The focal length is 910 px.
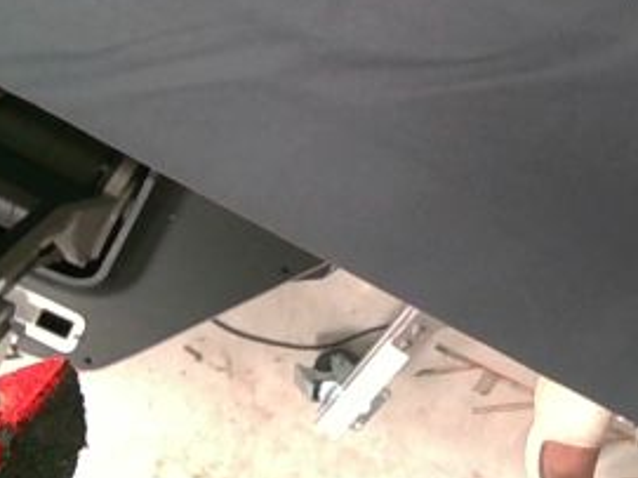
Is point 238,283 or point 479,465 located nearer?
point 238,283

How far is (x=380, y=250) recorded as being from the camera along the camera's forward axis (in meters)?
0.307

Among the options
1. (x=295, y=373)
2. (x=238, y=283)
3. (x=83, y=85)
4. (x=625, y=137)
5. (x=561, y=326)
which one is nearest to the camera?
(x=625, y=137)

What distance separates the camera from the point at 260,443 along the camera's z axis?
1479 mm

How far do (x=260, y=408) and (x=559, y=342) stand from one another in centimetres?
116.3

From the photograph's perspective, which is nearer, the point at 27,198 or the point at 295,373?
the point at 27,198

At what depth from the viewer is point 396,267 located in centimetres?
31.0

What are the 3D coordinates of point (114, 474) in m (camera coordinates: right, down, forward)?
(-0.319, 0.371, 1.541)

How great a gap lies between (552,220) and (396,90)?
6.7 cm

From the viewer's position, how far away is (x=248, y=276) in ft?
3.292

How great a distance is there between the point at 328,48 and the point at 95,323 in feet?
2.637

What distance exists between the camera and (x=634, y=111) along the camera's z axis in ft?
0.865

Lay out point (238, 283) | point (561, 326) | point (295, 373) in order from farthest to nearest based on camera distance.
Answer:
point (295, 373), point (238, 283), point (561, 326)

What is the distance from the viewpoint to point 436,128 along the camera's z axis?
0.912ft

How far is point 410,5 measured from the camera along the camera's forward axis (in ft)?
0.845

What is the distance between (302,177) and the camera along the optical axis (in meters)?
0.296

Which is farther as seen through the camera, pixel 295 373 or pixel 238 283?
pixel 295 373

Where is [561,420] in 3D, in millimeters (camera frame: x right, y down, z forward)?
(354, 263, 1312)

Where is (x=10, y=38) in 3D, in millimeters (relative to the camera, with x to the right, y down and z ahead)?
(-93, -62, 285)

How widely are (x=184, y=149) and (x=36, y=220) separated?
0.513 m

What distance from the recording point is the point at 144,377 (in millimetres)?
1441

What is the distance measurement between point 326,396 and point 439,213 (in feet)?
3.630

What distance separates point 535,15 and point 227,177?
112mm
